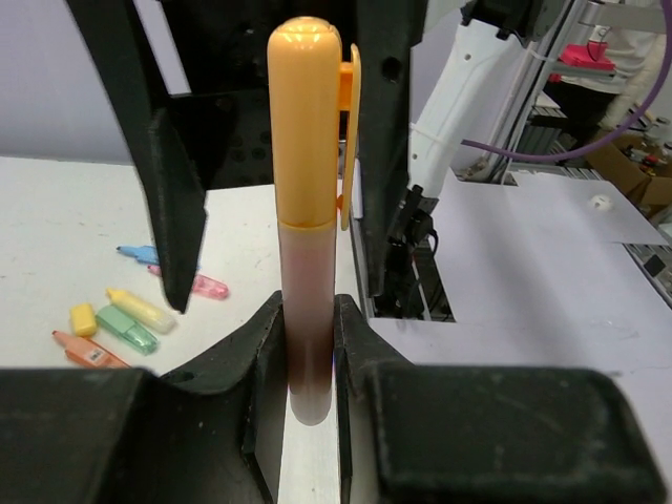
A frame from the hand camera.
### Pixel x=387, y=185 closer than 0.19 m to the lens?
Yes

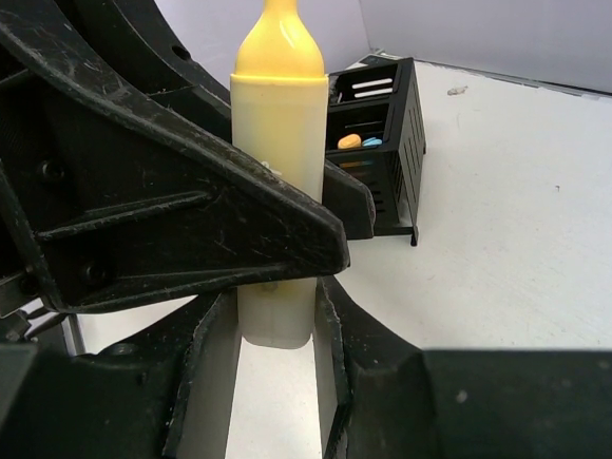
### Pixel x=462, y=331 closer than 0.3 m to the lens?
No

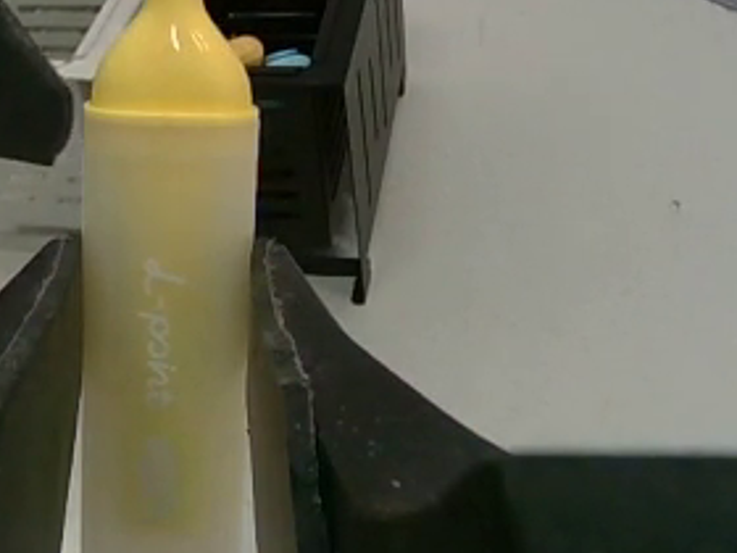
### Pixel x=488, y=341 closer than 0.83 m to the lens?
Yes

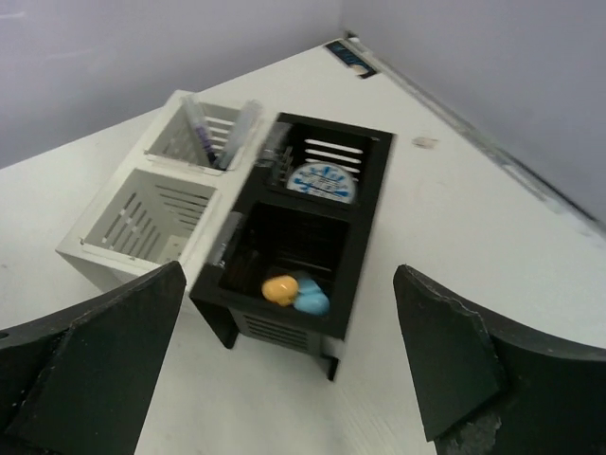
### Pixel x=100, y=311 closer than 0.06 m to the lens?
No

